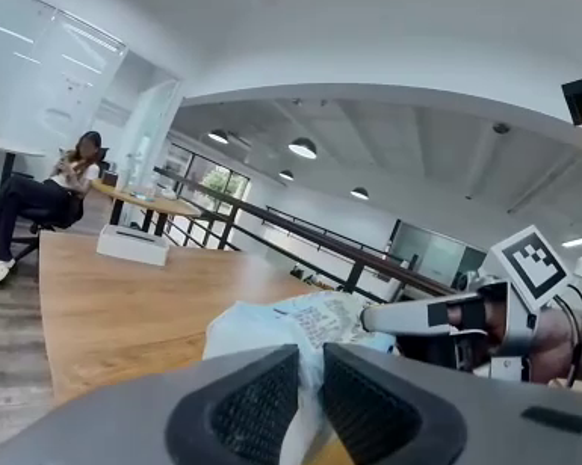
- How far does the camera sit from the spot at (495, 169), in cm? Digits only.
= 360.8
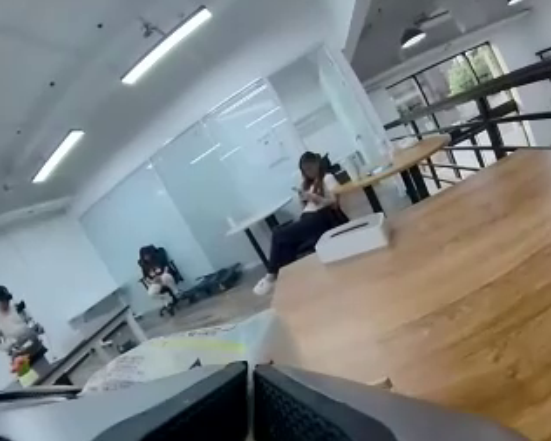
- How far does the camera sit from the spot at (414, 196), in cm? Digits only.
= 216.5
